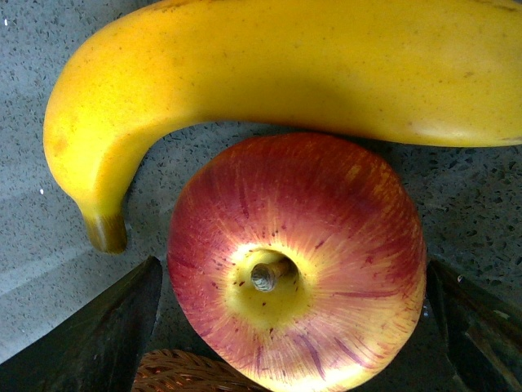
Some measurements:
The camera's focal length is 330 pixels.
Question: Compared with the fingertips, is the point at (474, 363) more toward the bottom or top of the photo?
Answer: bottom

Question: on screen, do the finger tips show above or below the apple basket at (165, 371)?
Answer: above

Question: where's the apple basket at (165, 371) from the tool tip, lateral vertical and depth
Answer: 5.8 cm to the left, 9.0 cm down, 2.3 cm forward

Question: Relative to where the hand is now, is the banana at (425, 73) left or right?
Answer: right

